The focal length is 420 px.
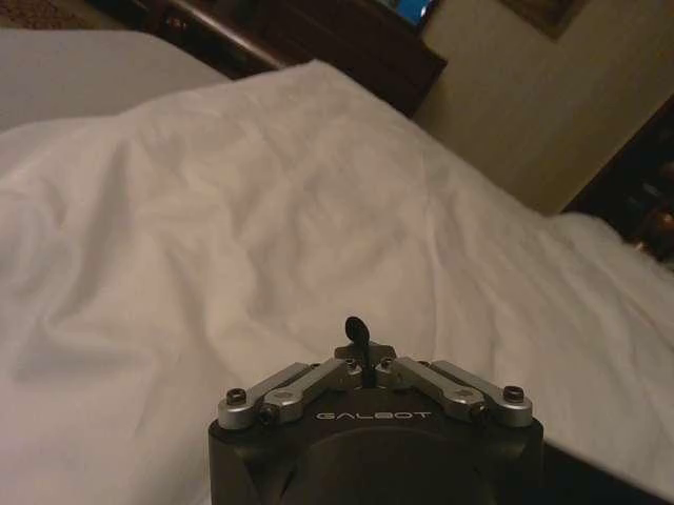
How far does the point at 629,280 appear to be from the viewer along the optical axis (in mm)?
1110

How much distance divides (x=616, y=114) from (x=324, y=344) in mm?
3579

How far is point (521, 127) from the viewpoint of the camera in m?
3.128

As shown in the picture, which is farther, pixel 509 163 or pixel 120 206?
pixel 509 163

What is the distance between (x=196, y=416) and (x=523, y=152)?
3485 millimetres

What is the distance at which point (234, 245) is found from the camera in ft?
1.084

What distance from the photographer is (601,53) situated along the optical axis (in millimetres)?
2848

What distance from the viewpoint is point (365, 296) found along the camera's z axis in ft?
1.237

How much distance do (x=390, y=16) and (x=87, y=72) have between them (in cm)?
254.9

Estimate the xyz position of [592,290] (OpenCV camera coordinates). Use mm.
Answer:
(502, 63, 821)

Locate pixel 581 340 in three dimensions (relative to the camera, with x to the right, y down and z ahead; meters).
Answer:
(0.353, 0.118, 0.602)

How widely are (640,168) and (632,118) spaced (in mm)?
415

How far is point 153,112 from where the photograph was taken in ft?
1.519

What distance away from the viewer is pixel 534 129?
3.127m

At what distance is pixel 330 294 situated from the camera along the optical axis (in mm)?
355

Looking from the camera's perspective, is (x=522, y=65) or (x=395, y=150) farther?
(x=522, y=65)

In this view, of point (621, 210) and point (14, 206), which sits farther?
point (621, 210)
